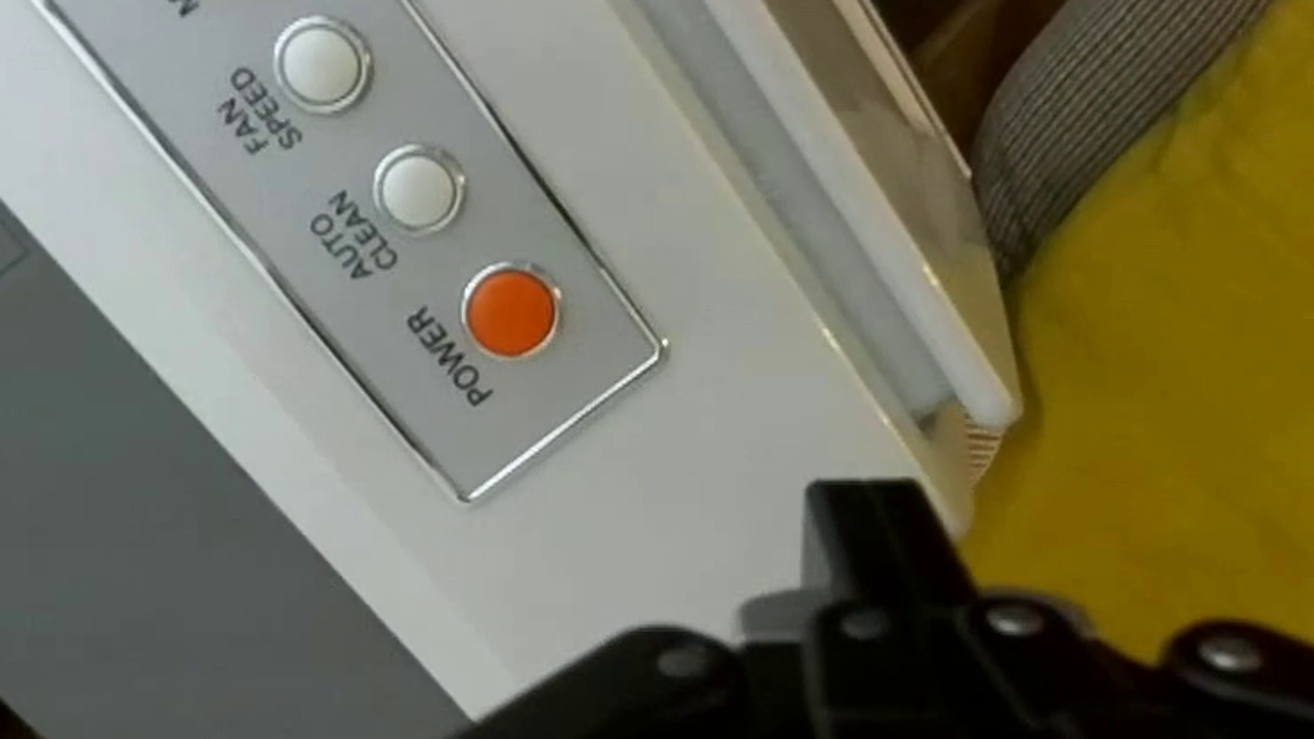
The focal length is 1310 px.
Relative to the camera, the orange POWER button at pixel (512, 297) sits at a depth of 231 mm.
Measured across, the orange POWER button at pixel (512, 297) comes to 16 mm.
